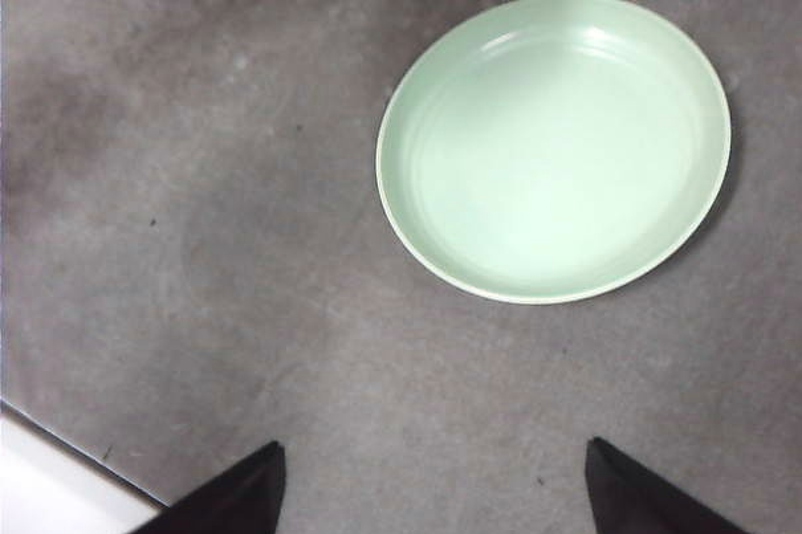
[request] up or down in the cam view to aim at the green plate at <554, 138>
[reply] Up.
[request] lateral offset of the green plate at <554, 138> from the gripper fingers? A rough figure will do.
[reply] Right 0.07 meters.
[request] Forward distance along the gripper's axis, fingertips to the green plate at <554, 138>? A rough figure will do.
[reply] About 0.28 meters.
